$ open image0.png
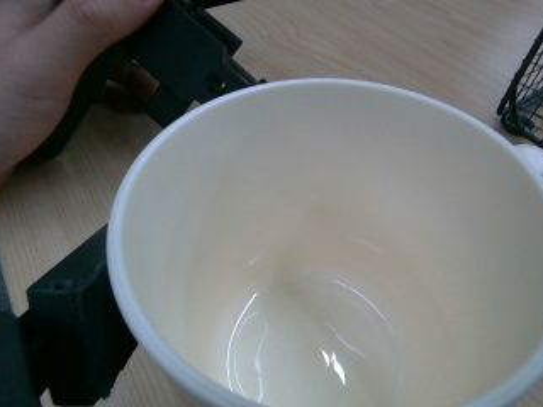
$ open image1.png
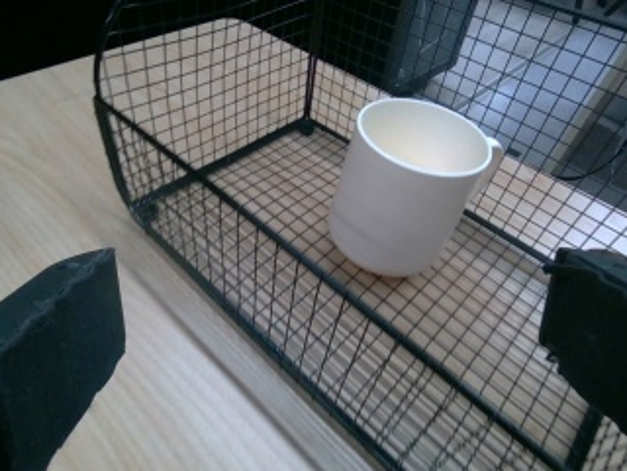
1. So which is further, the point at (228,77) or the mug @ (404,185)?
The point at (228,77)
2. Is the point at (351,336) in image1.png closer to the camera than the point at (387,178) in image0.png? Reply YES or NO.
NO
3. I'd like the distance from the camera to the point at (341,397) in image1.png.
0.242 m
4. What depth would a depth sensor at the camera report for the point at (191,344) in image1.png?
0.255 m
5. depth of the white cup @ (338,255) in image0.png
0.131 m
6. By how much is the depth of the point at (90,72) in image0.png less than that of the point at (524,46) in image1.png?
2.051 m
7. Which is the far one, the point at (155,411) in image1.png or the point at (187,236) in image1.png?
The point at (187,236) in image1.png
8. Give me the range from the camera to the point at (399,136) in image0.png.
0.094 m
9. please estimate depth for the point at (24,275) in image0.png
0.166 m
